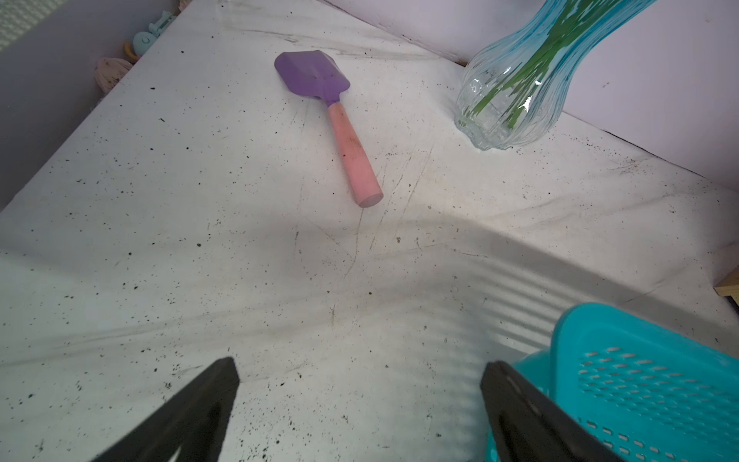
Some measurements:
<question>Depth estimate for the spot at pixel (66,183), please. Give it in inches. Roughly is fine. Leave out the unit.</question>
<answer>8</answer>
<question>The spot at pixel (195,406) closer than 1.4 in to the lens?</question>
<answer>No.</answer>
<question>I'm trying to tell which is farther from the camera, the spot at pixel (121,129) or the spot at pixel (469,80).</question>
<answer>spot at pixel (469,80)</answer>
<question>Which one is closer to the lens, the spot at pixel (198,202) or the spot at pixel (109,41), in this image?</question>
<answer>spot at pixel (198,202)</answer>
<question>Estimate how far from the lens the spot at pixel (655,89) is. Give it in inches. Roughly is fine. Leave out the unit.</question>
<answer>13</answer>
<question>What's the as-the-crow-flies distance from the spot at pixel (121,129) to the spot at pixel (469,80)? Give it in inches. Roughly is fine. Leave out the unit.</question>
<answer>14</answer>
